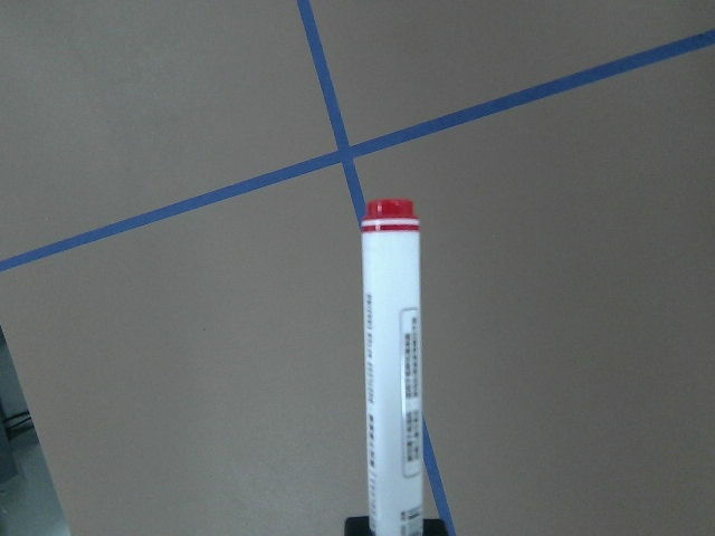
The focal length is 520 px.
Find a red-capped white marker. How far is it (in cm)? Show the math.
Location: (391, 370)
Edge pixels: (366, 367), (422, 367)
Apparent size = 422 - 366 = 56 px
Physical size ≈ 1.4 cm
Depth = focal length · physical size / apparent size = 520 · 1.4 / 56 = 13.0 cm
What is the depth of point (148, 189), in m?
0.468
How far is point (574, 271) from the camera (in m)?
0.402
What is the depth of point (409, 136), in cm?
41.4
